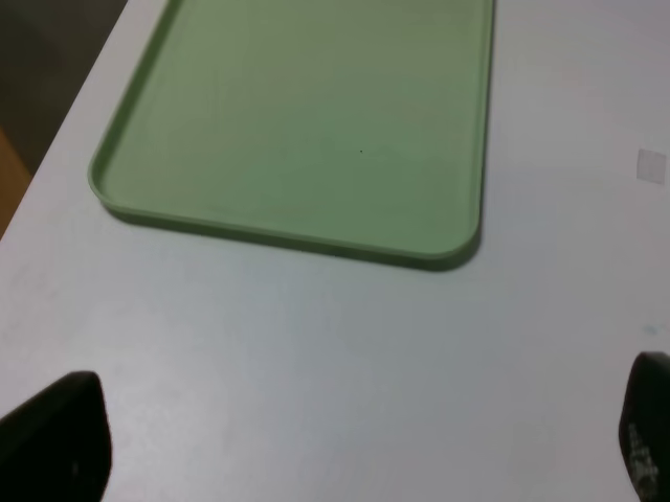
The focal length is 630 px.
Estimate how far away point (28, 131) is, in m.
1.07
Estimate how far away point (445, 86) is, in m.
0.47
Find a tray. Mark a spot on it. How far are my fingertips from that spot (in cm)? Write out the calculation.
Where the fingertips would meet: pixel (357, 409), depth ≈ 12.4 cm
Tray: pixel (314, 126), depth ≈ 45.3 cm
Ahead = object depth - fingertip depth = 45.3 - 12.4 = 32.9 cm
Right of the fingertips ≈ -2.2 cm
Down from the fingertips ≈ -12.2 cm
Distance = √(ahead² + right² + down²) = √(32.9² + (-2.2)² + (-12.2)²) = 35.2 cm
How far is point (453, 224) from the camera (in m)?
0.41
